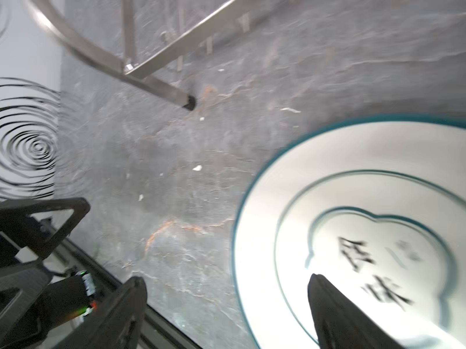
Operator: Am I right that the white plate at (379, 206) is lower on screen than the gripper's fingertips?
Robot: No.
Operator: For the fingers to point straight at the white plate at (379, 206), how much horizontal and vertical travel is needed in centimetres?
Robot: Right by 10.9 cm, then up by 0.7 cm.
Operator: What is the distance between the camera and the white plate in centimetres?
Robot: 13.6 cm.
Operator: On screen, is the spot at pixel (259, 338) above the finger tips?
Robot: No.
